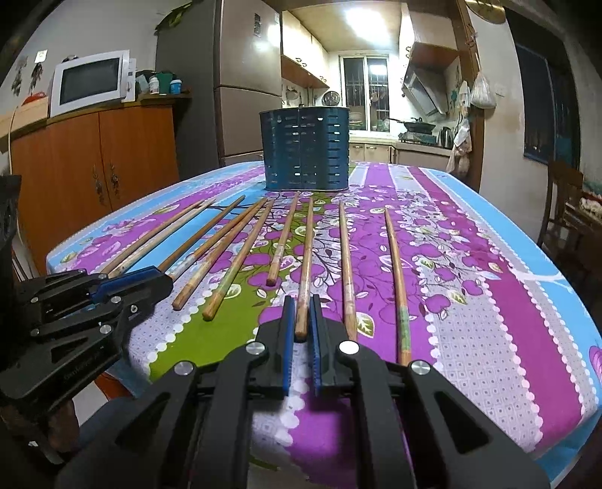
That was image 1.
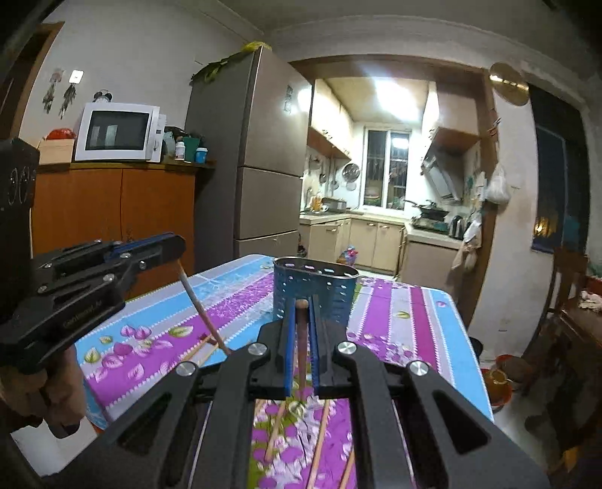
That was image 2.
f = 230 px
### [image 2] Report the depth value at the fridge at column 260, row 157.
approx. 1070 mm

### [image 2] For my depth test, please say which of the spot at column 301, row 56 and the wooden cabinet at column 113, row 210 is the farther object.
the spot at column 301, row 56

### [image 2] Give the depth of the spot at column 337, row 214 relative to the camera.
approx. 2973 mm

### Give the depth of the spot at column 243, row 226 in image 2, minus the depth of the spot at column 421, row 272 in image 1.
912 mm

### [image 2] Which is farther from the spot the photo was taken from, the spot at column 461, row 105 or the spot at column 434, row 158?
the spot at column 434, row 158

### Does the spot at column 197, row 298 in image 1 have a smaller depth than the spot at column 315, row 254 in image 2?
yes

